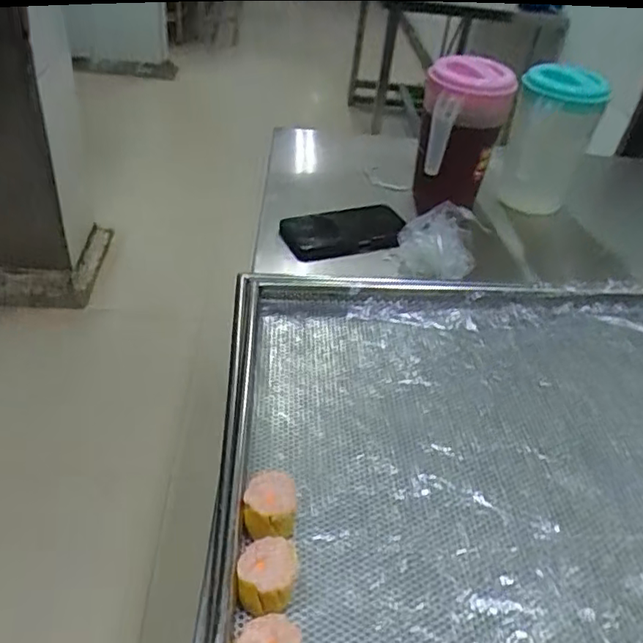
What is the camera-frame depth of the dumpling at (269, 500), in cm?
40.3
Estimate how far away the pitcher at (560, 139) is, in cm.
82.7
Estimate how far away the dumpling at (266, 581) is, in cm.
36.5
